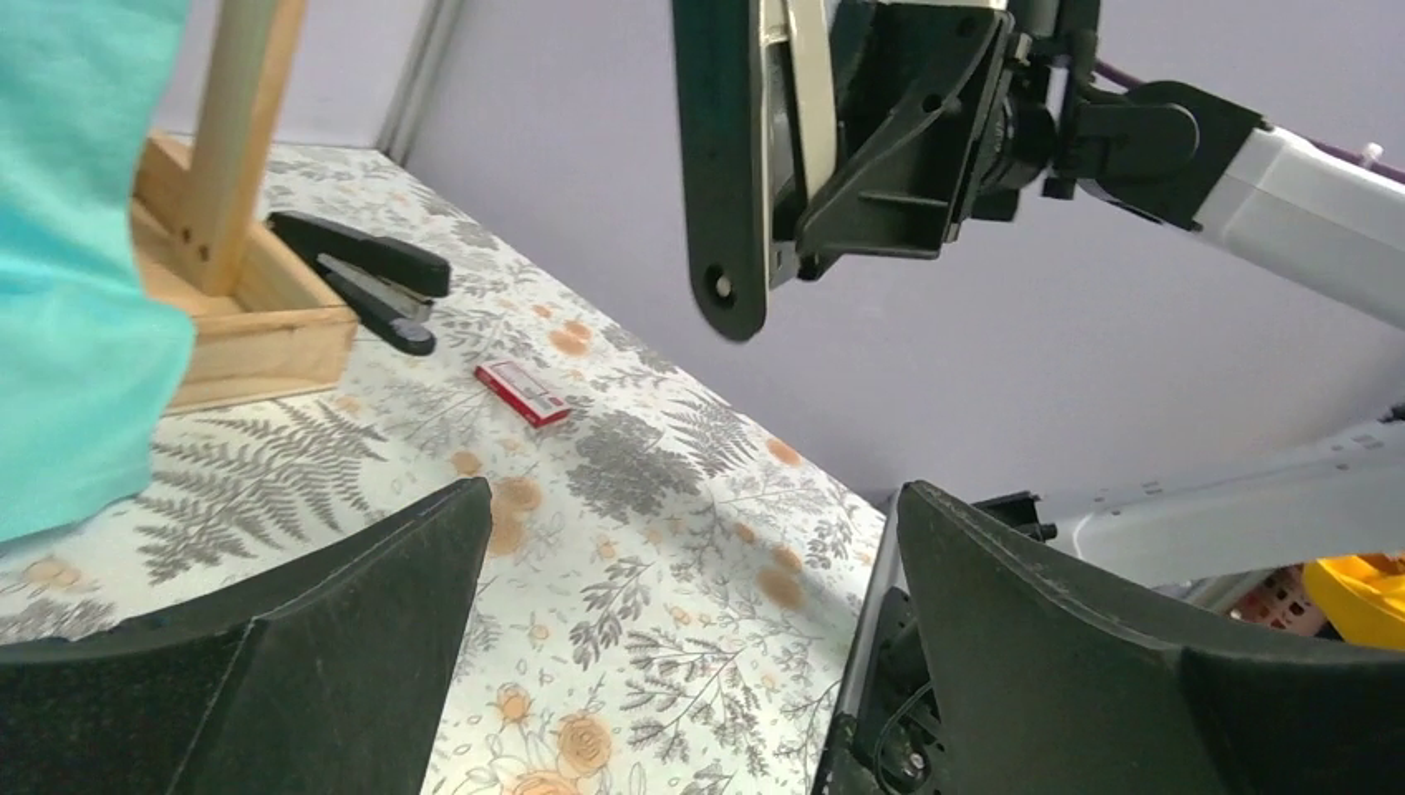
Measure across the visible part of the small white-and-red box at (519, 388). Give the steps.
Real span: about 7.0 cm
Edge pixels: (490, 362), (556, 420)
Apparent span = sqrt((556 - 490)^2 + (420 - 362)^2) = 88 px
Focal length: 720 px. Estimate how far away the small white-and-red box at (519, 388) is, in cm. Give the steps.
Depth = focal length * real span / apparent span = 720 * 7.0 / 88 = 57.3 cm
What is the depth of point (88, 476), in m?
0.292
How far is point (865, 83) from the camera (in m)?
0.310
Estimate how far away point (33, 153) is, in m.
0.336
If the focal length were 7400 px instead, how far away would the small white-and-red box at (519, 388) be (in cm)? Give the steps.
Depth = focal length * real span / apparent span = 7400 * 7.0 / 88 = 588.6 cm
